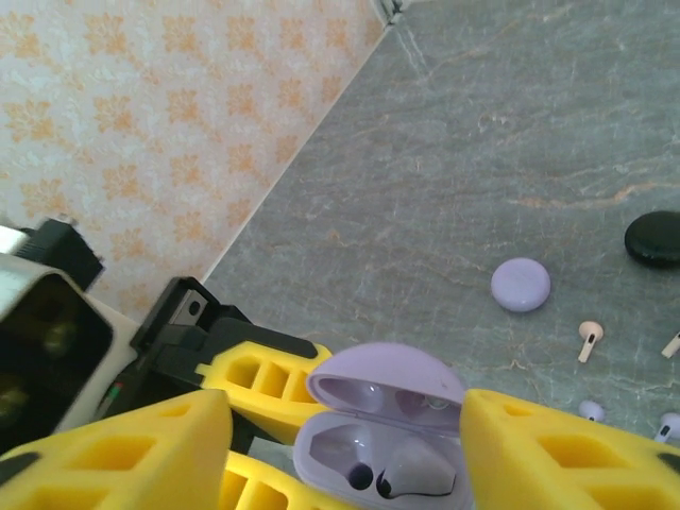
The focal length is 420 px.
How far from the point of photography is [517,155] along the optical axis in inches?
17.66

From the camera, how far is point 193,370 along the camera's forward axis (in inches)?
5.43

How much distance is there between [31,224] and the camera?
1.764 feet

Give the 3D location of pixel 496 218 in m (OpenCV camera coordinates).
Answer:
(0.156, -0.034, 0.426)

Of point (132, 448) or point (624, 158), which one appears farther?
point (624, 158)

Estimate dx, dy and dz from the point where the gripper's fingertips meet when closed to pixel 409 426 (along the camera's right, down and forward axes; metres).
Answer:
(0.017, 0.012, 0.019)

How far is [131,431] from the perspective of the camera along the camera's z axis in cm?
7.0

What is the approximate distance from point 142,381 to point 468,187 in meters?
0.40

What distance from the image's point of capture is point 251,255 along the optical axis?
0.61 meters

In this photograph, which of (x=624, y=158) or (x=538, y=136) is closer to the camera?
(x=624, y=158)

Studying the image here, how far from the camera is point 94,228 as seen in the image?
0.59 m

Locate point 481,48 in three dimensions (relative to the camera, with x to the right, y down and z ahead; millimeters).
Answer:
(188, -277, 563)

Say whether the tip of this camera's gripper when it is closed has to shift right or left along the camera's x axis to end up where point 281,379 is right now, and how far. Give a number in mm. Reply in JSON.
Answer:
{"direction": "left", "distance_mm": 21}

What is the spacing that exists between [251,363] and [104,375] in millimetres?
53

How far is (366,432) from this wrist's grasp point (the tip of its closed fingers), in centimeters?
2.3

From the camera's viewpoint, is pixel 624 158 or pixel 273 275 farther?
pixel 273 275

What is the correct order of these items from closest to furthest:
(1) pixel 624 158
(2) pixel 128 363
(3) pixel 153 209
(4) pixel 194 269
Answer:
1. (2) pixel 128 363
2. (1) pixel 624 158
3. (3) pixel 153 209
4. (4) pixel 194 269

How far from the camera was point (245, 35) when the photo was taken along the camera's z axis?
0.64 meters

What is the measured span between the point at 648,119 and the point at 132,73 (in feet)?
2.00

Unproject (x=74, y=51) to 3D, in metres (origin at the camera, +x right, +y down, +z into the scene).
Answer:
(-0.332, -0.247, 0.507)

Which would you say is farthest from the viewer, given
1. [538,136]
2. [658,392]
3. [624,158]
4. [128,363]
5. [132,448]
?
[538,136]

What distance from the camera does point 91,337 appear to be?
4.64 inches

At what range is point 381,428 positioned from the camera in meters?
0.11

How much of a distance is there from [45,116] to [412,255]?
481mm

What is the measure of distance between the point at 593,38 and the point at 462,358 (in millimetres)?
396

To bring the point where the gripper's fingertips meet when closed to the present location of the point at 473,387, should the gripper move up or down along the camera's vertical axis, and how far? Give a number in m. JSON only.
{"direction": "down", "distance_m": 0.083}

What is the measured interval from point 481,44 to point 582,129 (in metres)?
0.22
